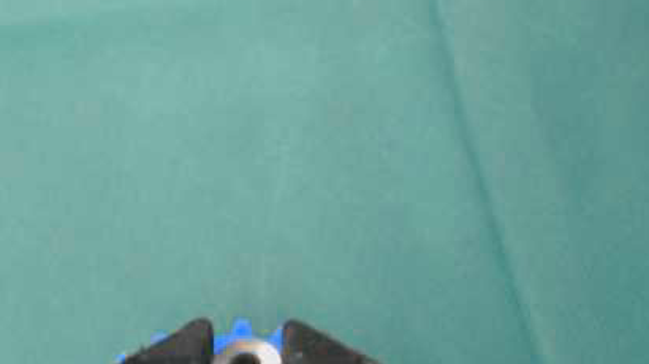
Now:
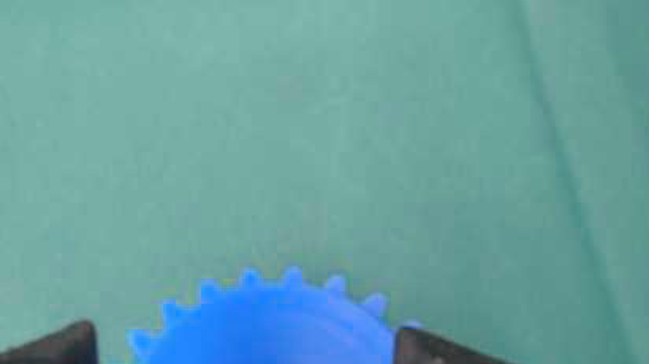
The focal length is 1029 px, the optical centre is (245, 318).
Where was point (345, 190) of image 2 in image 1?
[285, 235]
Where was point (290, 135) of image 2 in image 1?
[234, 183]
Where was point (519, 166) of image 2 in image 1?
[449, 214]
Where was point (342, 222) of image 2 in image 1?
[282, 265]
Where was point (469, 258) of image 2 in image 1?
[401, 300]
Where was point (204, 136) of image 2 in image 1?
[153, 184]
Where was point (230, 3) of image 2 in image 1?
[179, 58]
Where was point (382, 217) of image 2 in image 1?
[319, 261]
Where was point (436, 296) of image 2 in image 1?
[369, 336]
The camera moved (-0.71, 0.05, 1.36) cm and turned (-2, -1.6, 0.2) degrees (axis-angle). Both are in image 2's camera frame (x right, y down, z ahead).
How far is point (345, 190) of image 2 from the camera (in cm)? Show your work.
Match in image 1: (285, 235)
Lens distortion: small
Corrected for the turn = (285, 235) rotated by (2, 1.6, -0.2) degrees = (314, 198)
Disparity in x = 314 - 345 = -31 px
Pixels from centre = 314 - 245 = 69 px
Depth = (focal length × move right - pixels from centre × move ahead) / disparity = (1029 × (-0.71) - 69 × 1.36) / (-31) = (-730.59 - 93.84) / (-31) = -824.43 / (-31) = 26.6 cm
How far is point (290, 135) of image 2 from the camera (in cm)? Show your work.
Match in image 1: (234, 183)
Lens distortion: small
Corrected for the turn = (234, 183) rotated by (2, 1.6, -0.2) degrees = (262, 146)
Disparity in x = 262 - 290 = -28 px
Pixels from centre = 262 - 245 = 17 px
Depth = (focal length × move right - pixels from centre × move ahead) / disparity = (1029 × (-0.71) - 17 × 1.36) / (-28) = (-730.59 - 23.12) / (-28) = -753.71 / (-28) = 26.9 cm
